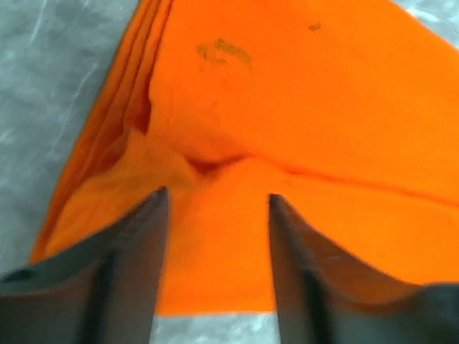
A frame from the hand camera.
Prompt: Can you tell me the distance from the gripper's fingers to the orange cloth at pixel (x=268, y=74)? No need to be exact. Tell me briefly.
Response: Looks like 8 cm.

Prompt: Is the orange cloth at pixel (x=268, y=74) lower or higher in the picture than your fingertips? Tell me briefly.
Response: The orange cloth at pixel (x=268, y=74) is higher in the picture.

